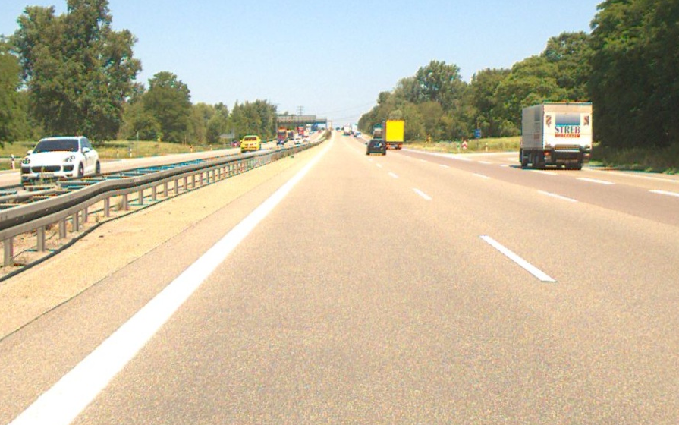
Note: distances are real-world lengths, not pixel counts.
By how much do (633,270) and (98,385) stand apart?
852 centimetres

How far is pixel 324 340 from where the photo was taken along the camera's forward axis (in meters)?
9.44

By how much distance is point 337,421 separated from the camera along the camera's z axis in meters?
6.80

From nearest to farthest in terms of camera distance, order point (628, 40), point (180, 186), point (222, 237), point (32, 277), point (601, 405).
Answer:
point (601, 405) < point (32, 277) < point (222, 237) < point (180, 186) < point (628, 40)

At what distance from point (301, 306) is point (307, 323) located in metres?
1.13

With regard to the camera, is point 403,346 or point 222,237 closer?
point 403,346

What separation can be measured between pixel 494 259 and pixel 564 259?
91 cm

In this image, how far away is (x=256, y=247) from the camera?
56.6 feet

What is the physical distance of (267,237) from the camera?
18.9 meters

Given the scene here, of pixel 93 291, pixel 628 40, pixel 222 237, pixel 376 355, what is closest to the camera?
pixel 376 355

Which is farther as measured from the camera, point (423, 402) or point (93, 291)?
point (93, 291)

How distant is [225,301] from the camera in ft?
38.2

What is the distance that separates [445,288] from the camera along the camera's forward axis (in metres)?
12.6

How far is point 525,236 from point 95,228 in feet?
23.6

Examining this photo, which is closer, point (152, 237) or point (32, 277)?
point (32, 277)

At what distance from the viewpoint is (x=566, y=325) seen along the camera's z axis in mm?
10207

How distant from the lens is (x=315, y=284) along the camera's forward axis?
42.3 feet

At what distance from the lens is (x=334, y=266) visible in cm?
1479

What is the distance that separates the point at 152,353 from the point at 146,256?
7314mm

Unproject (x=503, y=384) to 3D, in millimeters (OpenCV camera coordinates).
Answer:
(1031, 1027, 7772)

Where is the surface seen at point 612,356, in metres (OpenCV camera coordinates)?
(1.96, 0.98, 8.81)

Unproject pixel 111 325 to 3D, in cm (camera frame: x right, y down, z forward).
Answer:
(-185, 87, 1004)

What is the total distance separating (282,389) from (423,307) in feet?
12.4
